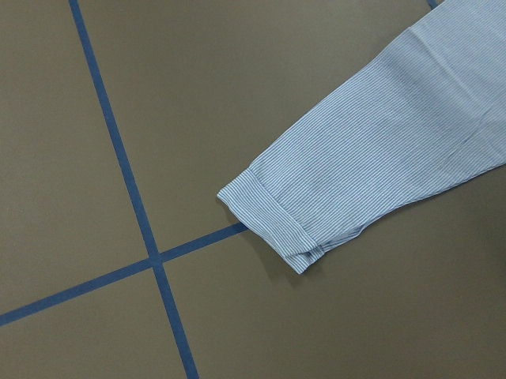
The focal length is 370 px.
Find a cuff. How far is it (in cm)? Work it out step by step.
Position in the image: (247, 197)
Edges: (232, 181), (308, 265)
Span in the image = sqrt((308 - 232)^2 + (265 - 181)^2) = 113 px
Physical span: about 11.1 cm
Depth = focal length * physical span / span in the image = 370 * 11.1 / 113 = 36.3 cm
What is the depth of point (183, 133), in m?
0.391
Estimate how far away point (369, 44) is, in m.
0.424
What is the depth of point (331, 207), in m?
0.365
